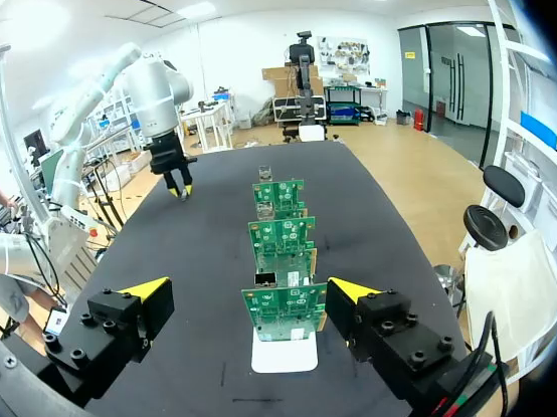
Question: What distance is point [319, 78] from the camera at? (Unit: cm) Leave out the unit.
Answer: 295

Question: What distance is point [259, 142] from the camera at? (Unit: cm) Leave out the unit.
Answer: 310

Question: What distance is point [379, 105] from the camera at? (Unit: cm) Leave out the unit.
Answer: 382

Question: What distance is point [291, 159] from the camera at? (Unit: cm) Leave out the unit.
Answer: 68

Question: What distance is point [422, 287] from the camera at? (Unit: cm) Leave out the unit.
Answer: 26

